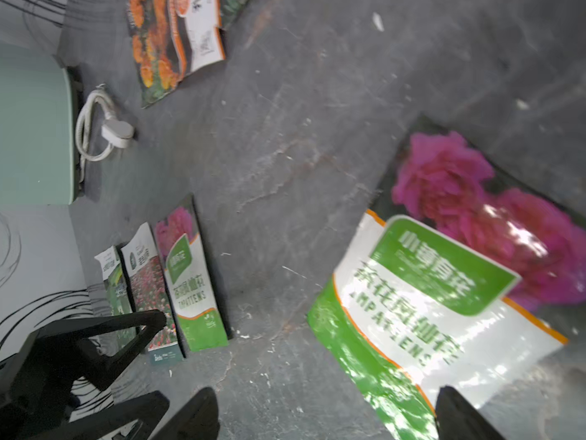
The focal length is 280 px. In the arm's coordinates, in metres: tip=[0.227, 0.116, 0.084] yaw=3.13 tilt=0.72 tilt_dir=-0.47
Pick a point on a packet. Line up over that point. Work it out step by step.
Packet: at (435, 294)
Going straight down, the gripper lands at: (416, 321)
Gap right in the image ≈ 0.010 m
Gap up in the image ≈ 0.016 m
Image right, in the arm's axes = (cos(yaw), sin(yaw)) = (cos(3.13), sin(3.13)) = (-1.000, 0.012)
Image up, in the arm's axes = (-sin(yaw), cos(yaw)) = (-0.012, -1.000)
Move = gap right × image right + gap up × image up = 0.010 × (-1.000, 0.012) + 0.016 × (-0.012, -1.000) = (-0.010, -0.016) m
New position = tip + move = (0.227, 0.116) + (-0.010, -0.016) = (0.217, 0.100) m
Length of the move = √((-0.010)² + (-0.016)²) = 0.019 m
Lined up already (within 0.02 m)? 0.019 < 0.02, so yes
